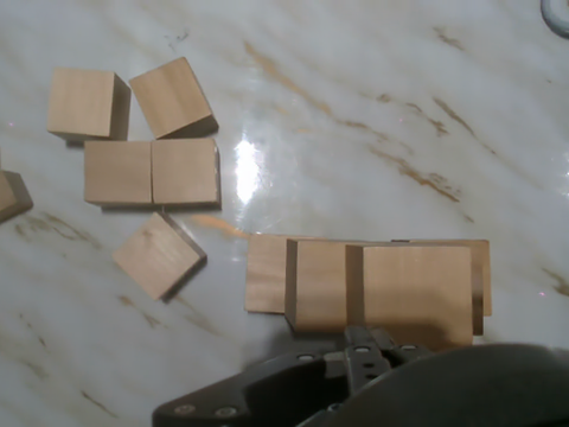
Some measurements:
The point at <309, 71> lies at roughly 46.8 cm from the camera.
The real-world distance between the point at <309, 71> and the point at <556, 201> is approximately 24.3 cm.
Along the camera's viewing axis, the point at <184, 320> is 45.3 cm out.
Given the point at <328, 257> and the point at <311, 145>, the farther one from the lens is the point at <311, 145>.
A string stretched from the point at <311, 145> to the point at <562, 179> would measure 22.2 cm.
Relative to the camera, the point at <307, 237> sits at a depth of 45.2 cm.
Seen from the camera, the point at <556, 201> lies at a depth of 47.4 cm.
